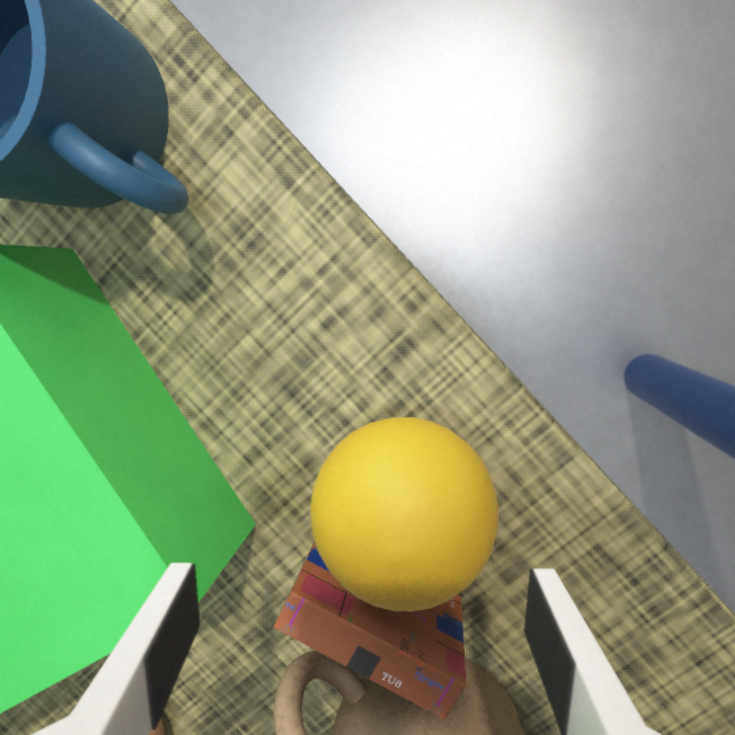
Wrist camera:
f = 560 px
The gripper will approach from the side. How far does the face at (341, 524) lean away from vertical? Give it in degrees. 54 degrees
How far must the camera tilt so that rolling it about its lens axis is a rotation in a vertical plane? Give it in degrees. 78 degrees
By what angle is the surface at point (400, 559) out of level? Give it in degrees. 5 degrees
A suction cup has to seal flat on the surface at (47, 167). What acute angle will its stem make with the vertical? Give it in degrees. 89 degrees
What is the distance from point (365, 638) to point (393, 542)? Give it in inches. 1.8 inches
